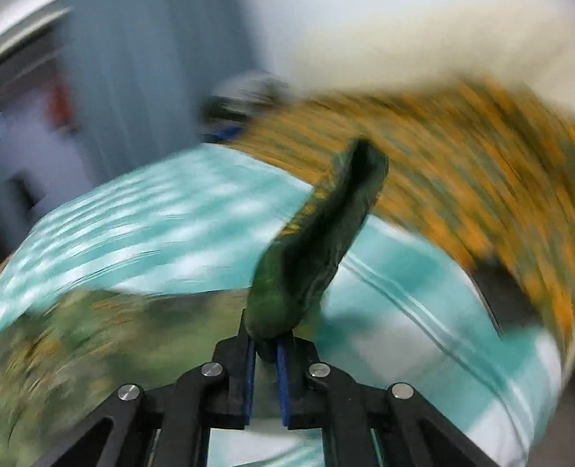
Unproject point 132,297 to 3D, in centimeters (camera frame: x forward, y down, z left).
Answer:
(36.8, 10.1, 24.4)

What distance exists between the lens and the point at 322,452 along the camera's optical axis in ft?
0.58

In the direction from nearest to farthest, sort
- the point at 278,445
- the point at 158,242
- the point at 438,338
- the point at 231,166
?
the point at 278,445 < the point at 438,338 < the point at 158,242 < the point at 231,166

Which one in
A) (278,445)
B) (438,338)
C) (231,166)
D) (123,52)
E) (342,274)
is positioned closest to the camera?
(278,445)

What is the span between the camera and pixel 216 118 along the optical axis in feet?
6.86

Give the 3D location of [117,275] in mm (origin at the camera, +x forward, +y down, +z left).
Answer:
(500, 90, 368)

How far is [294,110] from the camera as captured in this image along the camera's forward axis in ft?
4.26

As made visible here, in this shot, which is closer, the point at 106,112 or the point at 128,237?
the point at 128,237

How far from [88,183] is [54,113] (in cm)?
117.8

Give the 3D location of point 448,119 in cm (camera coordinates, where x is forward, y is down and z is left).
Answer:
(56.6, -29.5, -42.0)

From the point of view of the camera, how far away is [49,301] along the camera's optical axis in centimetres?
43.9

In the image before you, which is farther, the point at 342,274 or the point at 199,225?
the point at 199,225

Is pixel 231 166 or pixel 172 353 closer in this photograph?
pixel 172 353

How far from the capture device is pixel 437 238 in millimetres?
390

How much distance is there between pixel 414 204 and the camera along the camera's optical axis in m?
0.48

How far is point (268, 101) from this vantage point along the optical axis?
2.10 meters

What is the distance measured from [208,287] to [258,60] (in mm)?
2469

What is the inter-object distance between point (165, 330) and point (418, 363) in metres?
0.29

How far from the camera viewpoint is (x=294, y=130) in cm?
103.6

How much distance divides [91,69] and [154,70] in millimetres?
589

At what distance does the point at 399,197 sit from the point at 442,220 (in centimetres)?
12.0

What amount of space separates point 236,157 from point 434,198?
2.830ft

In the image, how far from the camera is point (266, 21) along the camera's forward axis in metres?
1.76
